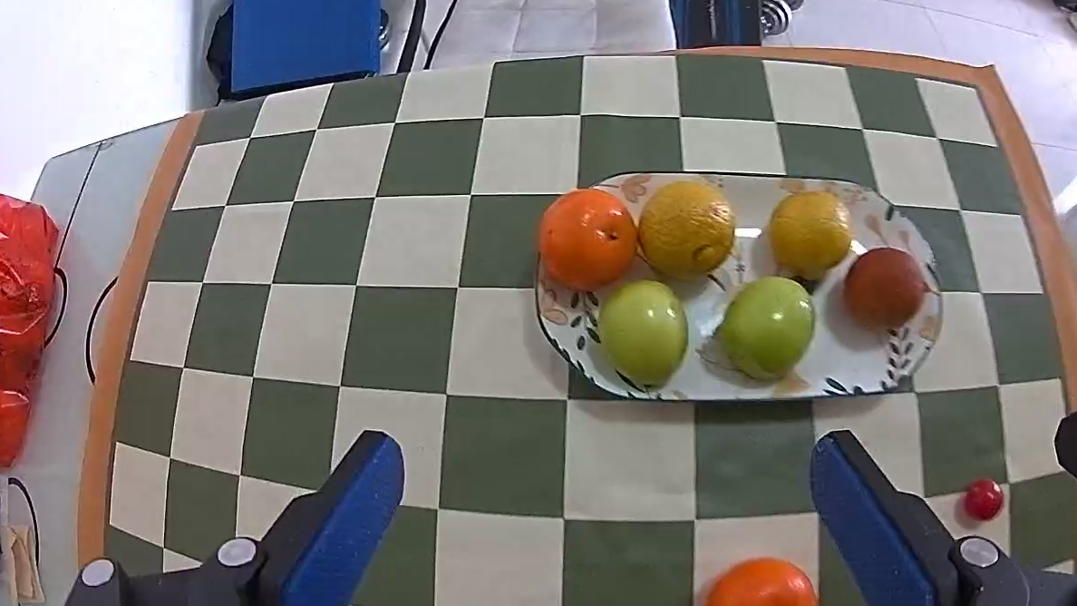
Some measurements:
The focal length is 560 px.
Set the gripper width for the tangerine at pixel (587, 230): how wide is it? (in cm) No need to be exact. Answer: 6 centimetres
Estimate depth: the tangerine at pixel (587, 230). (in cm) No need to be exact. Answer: 32 centimetres
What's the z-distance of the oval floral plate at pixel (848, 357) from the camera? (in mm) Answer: 343 millimetres
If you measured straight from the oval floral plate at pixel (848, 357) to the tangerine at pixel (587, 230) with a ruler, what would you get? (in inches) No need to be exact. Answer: 8 inches
